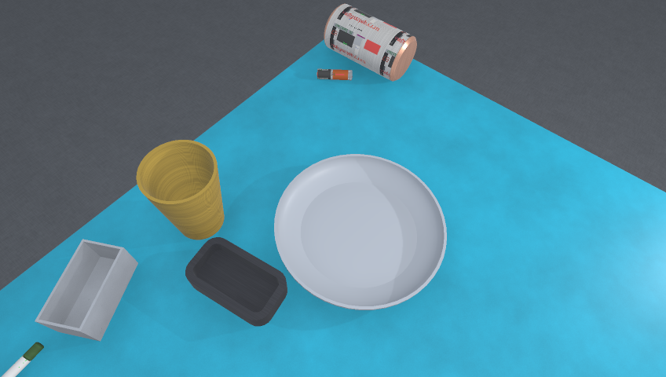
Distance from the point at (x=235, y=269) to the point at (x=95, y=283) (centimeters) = 14
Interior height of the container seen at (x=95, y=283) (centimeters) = 4
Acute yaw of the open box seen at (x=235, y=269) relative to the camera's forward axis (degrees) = 64
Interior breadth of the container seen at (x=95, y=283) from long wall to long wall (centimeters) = 4
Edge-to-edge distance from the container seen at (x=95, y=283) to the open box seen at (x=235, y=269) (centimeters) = 6
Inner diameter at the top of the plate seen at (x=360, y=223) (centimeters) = 18
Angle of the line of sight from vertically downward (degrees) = 32
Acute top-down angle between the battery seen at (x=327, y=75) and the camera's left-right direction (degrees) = 0
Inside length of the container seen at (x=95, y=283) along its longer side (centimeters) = 8
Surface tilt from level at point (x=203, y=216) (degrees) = 84
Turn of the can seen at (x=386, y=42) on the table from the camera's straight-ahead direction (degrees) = 58
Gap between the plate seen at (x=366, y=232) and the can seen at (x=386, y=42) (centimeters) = 14
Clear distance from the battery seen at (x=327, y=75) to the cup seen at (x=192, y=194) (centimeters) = 23
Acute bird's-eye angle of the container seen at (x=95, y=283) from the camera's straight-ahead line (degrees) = 7
